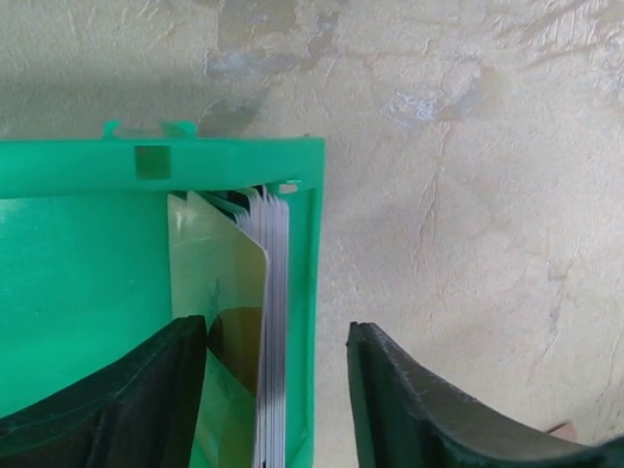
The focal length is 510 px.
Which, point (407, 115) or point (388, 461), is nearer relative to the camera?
point (388, 461)

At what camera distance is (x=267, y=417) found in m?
0.132

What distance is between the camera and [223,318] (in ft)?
0.437

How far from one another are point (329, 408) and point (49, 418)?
6.37 inches

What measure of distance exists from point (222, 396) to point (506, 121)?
16.5 cm

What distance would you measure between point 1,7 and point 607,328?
30.3cm

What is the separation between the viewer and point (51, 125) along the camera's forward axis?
16.1cm

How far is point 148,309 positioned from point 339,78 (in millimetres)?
109

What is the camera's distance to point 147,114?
6.72 inches

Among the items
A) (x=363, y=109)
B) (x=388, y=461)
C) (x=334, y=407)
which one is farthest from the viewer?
(x=334, y=407)

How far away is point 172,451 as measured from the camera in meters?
0.108

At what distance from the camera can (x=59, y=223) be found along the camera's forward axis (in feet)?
0.543

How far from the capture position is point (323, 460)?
227 mm

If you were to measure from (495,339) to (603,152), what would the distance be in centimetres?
10.2

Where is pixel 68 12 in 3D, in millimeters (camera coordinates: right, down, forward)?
(-75, -68, 156)

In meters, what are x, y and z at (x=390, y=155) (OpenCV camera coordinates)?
(0.031, -0.031, 0.206)

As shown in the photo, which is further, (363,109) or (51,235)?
(363,109)

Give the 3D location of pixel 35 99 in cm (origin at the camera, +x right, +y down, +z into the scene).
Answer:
(-8.6, -4.2, 15.8)

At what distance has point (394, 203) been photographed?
0.211 m

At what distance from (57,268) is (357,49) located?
13.1cm

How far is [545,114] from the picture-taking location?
0.748 ft

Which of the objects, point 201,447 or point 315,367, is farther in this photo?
point 315,367

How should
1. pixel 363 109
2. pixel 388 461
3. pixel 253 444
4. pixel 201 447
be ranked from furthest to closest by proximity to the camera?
pixel 363 109
pixel 201 447
pixel 253 444
pixel 388 461
